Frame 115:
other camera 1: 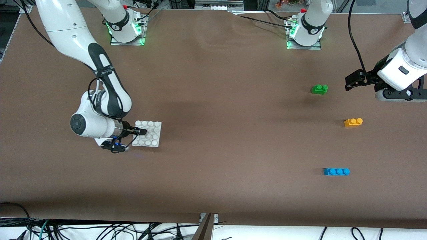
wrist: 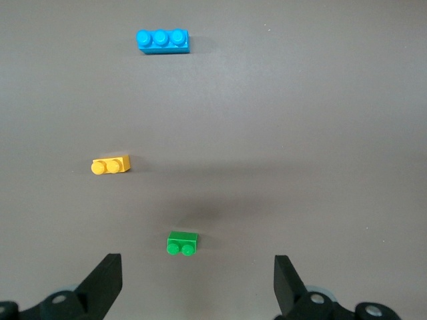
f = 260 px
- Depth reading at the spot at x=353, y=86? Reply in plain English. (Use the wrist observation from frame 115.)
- Seen from the camera, the spot at x=353, y=86 lies at a depth of 53.3 cm.
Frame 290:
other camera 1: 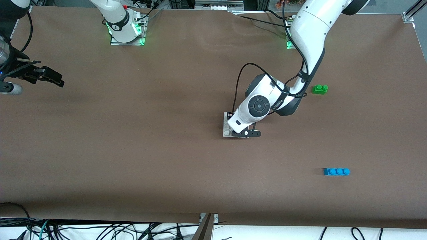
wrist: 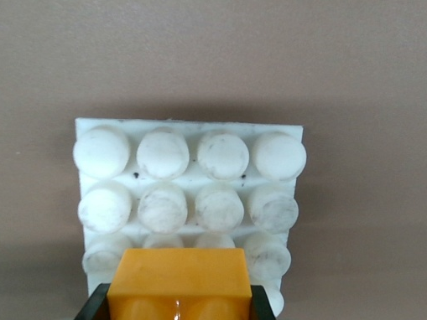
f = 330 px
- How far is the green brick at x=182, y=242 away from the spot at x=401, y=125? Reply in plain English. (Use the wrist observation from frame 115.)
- Between the green brick at x=182, y=242 and the spot at x=401, y=125, the distance is 53.3 cm.
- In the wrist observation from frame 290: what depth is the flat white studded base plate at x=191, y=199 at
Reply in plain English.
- From the lens, the flat white studded base plate at x=191, y=199 is about 19.5 cm away.
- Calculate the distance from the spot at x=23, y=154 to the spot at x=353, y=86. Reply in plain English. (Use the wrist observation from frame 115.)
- The straight-line distance between the spot at x=23, y=154 and the spot at x=353, y=86 is 72.5 cm.
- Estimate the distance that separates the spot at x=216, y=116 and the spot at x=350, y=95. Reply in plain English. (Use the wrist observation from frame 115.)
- The spot at x=350, y=95 lies at a distance from the spot at x=216, y=116 of about 28.3 cm.
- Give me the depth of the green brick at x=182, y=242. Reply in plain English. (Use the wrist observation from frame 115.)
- The green brick at x=182, y=242 has a depth from the camera of 55.9 cm.
